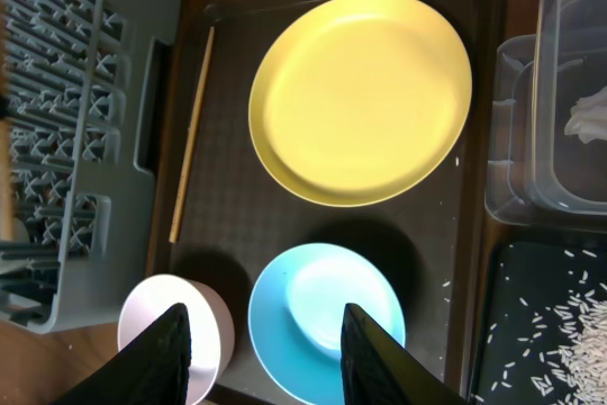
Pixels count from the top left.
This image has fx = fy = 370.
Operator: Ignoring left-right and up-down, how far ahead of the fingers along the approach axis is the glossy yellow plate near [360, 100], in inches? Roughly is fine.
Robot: 10 in.
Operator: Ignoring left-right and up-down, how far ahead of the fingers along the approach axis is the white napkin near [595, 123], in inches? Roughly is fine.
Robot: 6 in.
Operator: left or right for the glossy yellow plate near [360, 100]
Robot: Right.
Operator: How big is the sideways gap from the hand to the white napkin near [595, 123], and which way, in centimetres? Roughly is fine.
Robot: Right by 20 cm.
